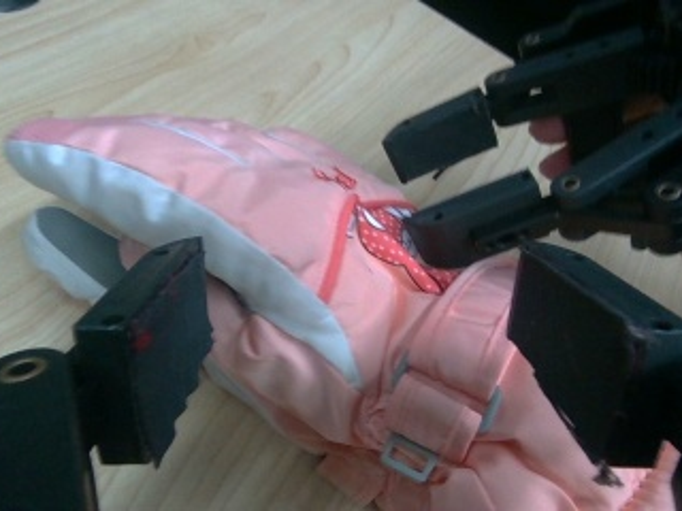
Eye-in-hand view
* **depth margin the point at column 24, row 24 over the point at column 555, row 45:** 83 millimetres
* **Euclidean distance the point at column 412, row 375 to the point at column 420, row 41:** 303 millimetres
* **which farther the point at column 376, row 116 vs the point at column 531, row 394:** the point at column 376, row 116
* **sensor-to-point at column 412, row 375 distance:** 126 millimetres
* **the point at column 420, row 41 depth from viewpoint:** 354 millimetres
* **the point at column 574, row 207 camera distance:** 129 millimetres
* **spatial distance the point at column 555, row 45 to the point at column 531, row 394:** 129 millimetres
